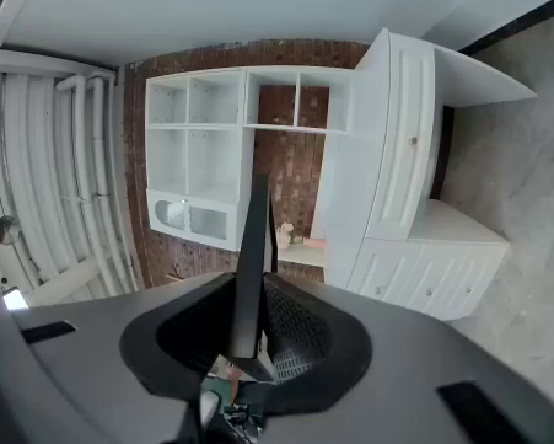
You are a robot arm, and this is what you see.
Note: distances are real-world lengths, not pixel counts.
Distance (point column 364, row 171, point column 181, row 48):
143 cm
depth at point column 230, row 183:
116 cm
proximity winner point column 398, row 137 vs point column 181, row 48:
point column 398, row 137
point column 398, row 160 distance to camera:
45 cm
point column 364, row 171 depth estimate:
59 cm
estimated depth of point column 182, row 153:
110 cm
real distance point column 398, row 160 to point column 230, row 183:
96 cm
point column 138, row 159 camera depth:
126 cm
